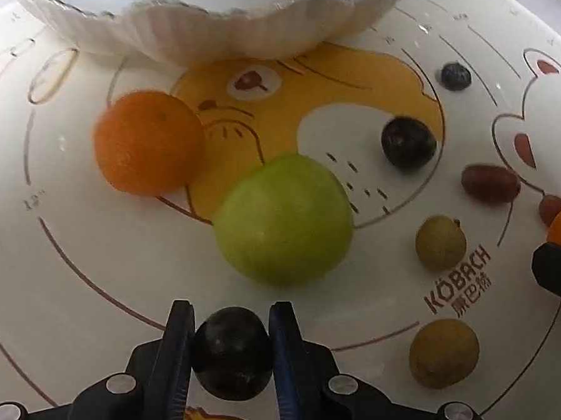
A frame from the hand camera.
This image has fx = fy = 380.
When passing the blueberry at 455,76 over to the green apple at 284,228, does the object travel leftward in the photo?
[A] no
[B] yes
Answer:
B
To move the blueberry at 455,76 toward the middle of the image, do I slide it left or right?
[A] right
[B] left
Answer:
B
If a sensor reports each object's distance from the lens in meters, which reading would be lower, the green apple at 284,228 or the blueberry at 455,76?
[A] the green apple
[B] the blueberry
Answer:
A
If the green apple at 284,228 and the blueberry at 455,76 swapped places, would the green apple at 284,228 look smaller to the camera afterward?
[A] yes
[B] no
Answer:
A
